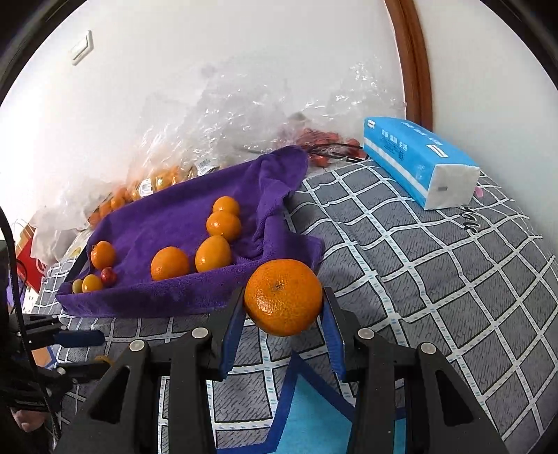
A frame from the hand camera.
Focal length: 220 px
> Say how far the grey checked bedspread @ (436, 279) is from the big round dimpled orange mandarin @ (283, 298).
about 11.7 centimeters
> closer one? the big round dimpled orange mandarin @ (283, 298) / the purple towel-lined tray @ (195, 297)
the big round dimpled orange mandarin
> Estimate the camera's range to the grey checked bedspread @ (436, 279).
about 12.8 centimeters
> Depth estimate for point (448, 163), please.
about 14.9 centimeters
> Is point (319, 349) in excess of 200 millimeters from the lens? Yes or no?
no
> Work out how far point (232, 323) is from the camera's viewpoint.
about 8.5 centimeters
